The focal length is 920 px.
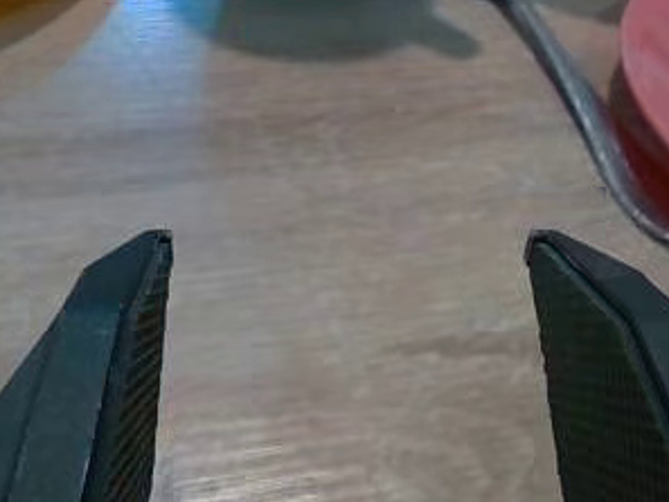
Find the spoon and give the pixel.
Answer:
[564,73]

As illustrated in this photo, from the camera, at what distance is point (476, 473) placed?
0.189 metres

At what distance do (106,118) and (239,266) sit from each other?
0.223 feet

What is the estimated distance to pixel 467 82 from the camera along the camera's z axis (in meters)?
0.285

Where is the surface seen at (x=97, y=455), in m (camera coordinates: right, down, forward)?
(-0.019, 0.016, 0.073)

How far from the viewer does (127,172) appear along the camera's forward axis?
0.236m

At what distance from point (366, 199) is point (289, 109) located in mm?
43

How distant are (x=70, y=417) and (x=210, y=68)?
21.2 cm

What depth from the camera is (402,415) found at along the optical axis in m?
0.196

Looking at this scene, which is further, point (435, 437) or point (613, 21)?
point (613, 21)

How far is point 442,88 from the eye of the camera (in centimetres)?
28.0

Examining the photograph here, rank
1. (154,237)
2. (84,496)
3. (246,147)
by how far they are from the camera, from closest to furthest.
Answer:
(84,496) → (154,237) → (246,147)

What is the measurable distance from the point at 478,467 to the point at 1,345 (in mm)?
102

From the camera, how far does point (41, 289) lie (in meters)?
0.205

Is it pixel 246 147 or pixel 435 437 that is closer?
pixel 435 437

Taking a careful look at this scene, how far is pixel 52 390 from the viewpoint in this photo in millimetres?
77

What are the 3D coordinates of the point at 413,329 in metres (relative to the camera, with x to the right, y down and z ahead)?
(0.017, 0.017, 0.212)

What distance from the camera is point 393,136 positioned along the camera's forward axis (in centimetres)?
26.0
